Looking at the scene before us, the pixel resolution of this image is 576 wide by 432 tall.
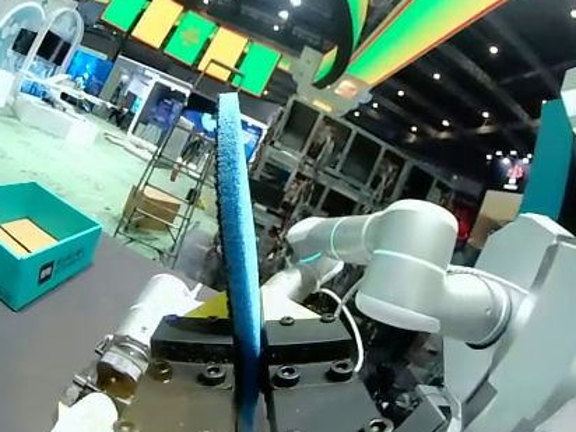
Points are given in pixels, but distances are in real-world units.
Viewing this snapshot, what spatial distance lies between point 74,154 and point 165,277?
5.006 meters

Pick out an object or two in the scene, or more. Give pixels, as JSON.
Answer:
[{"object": "insole", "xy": [236, 264]}]

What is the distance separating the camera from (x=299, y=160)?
7.526 feet

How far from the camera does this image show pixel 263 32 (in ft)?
21.056

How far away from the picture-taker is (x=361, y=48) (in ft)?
16.957

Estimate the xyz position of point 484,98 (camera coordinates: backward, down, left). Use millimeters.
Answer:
(-5283, -2485, -4572)

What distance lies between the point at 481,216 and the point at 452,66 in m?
3.635

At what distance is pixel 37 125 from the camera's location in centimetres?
387.6

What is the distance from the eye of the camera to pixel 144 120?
6184mm

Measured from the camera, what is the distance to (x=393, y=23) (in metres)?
4.103

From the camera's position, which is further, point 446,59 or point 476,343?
point 446,59

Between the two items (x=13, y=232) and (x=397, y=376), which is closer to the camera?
(x=13, y=232)

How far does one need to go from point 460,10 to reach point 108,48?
7722 mm

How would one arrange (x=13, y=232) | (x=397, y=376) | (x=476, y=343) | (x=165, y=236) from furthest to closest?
(x=165, y=236) > (x=397, y=376) > (x=13, y=232) > (x=476, y=343)

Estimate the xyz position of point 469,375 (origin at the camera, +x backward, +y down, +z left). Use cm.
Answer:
(-41.5, 30.5, -33.8)

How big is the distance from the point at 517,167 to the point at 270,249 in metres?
7.048

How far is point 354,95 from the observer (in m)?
6.529

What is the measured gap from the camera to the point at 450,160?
6.802 m
